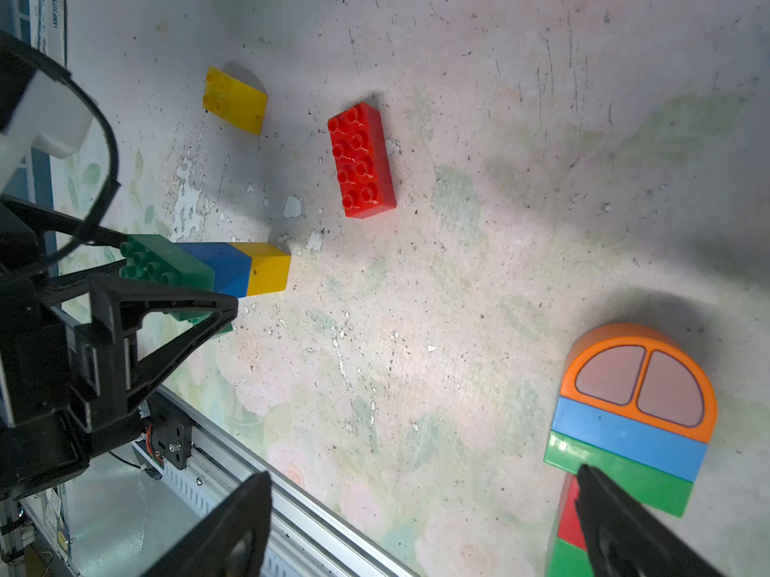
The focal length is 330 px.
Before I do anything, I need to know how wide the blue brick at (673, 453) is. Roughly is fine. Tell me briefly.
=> roughly 2 cm
